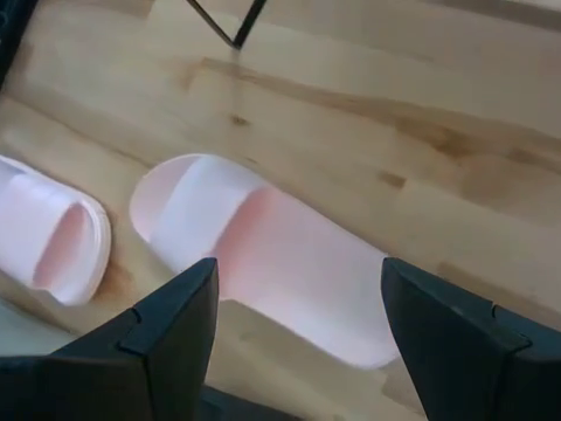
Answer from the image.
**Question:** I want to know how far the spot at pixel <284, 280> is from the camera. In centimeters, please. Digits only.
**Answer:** 30.2

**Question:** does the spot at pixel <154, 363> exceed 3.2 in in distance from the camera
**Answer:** No.

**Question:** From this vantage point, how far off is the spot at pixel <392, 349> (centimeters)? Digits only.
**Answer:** 26.6

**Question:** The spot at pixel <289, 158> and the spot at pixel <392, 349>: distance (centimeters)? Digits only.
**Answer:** 16.4

